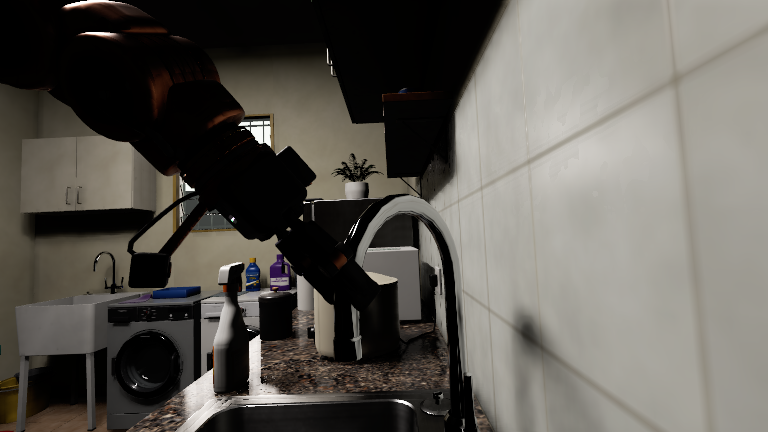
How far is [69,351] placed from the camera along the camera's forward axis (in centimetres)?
242.1

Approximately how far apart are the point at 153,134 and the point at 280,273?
2.65m

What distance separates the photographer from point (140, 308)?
2419 mm

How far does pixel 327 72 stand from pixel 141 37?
312.8cm

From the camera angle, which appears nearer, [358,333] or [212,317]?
[358,333]

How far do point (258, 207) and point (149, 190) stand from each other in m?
3.35

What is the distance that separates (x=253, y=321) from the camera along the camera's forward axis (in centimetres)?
242.2

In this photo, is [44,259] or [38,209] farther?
[44,259]

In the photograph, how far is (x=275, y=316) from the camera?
1.13 meters

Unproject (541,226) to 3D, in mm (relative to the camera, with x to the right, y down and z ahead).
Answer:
(162, 11, 361)

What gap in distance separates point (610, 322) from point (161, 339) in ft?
9.14

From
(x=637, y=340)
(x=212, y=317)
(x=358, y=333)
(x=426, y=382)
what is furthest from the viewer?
(x=212, y=317)

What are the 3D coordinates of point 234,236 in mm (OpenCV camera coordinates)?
(-1296, 178, 3047)

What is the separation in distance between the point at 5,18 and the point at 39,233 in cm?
401.3

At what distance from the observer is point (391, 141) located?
1.12m

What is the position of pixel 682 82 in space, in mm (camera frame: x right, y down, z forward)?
(155, -69, 183)

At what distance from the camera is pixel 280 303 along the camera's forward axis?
1.14 meters

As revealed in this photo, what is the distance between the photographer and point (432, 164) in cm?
121.6

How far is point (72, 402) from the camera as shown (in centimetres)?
281.8

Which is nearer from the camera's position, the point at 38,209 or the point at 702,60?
the point at 702,60

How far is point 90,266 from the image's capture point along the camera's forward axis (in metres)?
3.06

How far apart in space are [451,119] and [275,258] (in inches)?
99.49

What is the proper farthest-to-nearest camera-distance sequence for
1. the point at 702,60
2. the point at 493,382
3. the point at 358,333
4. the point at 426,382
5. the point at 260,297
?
the point at 260,297
the point at 426,382
the point at 493,382
the point at 358,333
the point at 702,60
